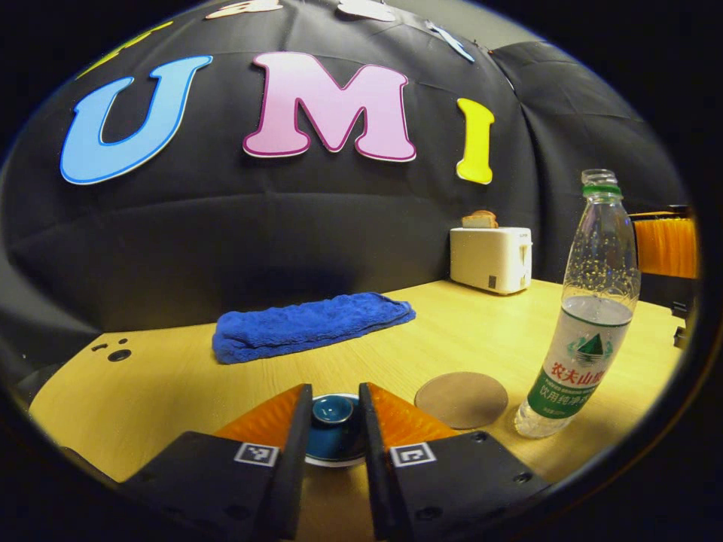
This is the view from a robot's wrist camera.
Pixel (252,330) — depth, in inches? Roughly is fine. 13 inches.
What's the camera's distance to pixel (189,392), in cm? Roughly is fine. 21 centimeters.
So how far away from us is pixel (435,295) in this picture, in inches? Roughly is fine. 22 inches.
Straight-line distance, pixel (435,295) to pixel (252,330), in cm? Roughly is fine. 41 centimeters.
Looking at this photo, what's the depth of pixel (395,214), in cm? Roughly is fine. 51 centimeters.
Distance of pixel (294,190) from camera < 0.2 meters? No.
